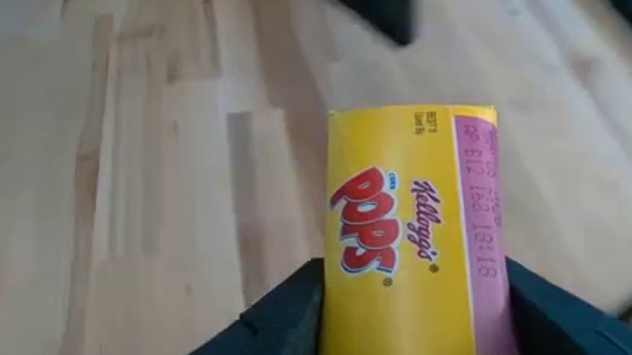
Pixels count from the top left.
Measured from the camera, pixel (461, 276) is 87 mm away.
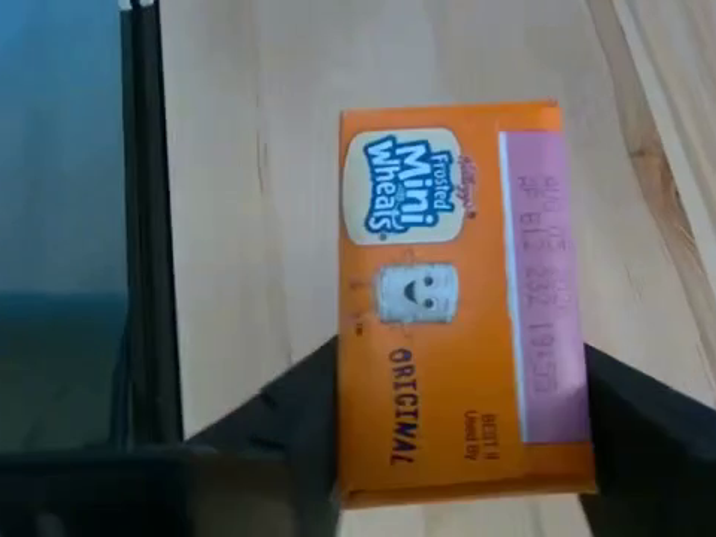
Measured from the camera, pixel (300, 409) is 70 mm away.
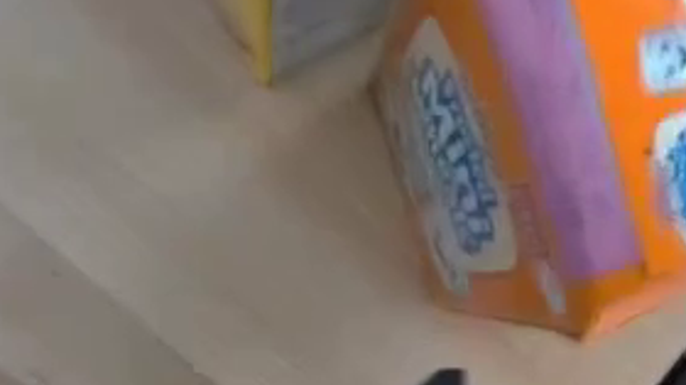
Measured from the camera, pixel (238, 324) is 240 mm away.
